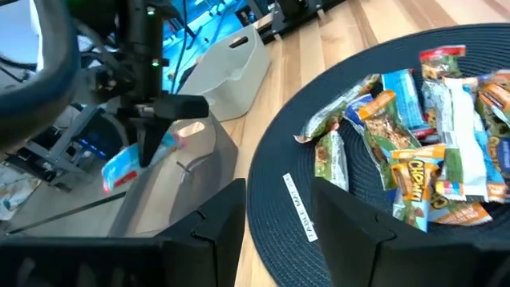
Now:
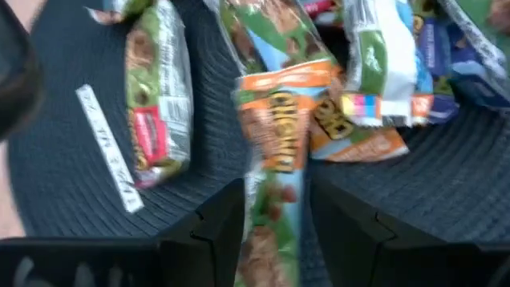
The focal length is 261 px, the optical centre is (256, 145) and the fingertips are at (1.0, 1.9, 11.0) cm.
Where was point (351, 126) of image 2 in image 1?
[446, 200]
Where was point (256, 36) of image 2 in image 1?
[384, 150]
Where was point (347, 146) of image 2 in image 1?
[447, 213]
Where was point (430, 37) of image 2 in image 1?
[505, 149]
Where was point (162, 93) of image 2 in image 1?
[332, 178]
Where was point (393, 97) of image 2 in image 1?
[472, 183]
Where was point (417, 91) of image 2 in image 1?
[489, 181]
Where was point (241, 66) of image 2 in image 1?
[377, 165]
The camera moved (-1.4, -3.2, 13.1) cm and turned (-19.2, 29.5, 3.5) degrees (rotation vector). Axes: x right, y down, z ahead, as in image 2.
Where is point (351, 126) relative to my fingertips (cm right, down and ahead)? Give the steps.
In image 1: (446, 200)
Lens distortion: small
With the camera's turn undone = (446, 200) rotated by (19.2, -29.5, -3.5) degrees = (285, 102)
Disparity in x = 285 − 351 = -66 px
Pixels from centre = 285 − 256 = 29 px
Depth = (focal length × move right − pixels from centre × move ahead) ÷ disparity = (261 × (-1.4) − 29 × 13.1) ÷ (-66) = (-365.4 − 379.9) ÷ (-66) = -745.3 ÷ (-66) = 11.3 cm
Right of the camera = (x − centre x) × depth ÷ focal length = (351 − 256) × 11.3 ÷ 261 = 4.1 cm
Down from the camera = (y − centre y) × depth ÷ focal length = (126 − 145) × 11.3 ÷ 261 = -0.8 cm
Offset = (right, down, depth) − fingertips = (4.1, -0.8, 11.3) − (1.0, 1.9, 11.0) = (3.1, -2.7, 0.3) cm
Between the fingers? no
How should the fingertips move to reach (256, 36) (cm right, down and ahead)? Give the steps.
In image 1: (384, 150)
Lens distortion: small, but the shift is too small to rely on once the turn is undone
Depth by eye ≈ 12.5 cm
Right of the camera = (x − centre x) × depth ÷ focal length = (256 − 256) × 12.5 ÷ 261 = 0.0 cm
Down from the camera = (y − centre y) × depth ÷ focal length = (36 − 145) × 12.5 ÷ 261 = -5.2 cm
Offset = (right, down, depth) − fingertips = (0.0, -5.2, 12.5) − (1.0, 1.9, 11.0) = (-1.0, -7.1, 1.5) cm
Between the fingers? no
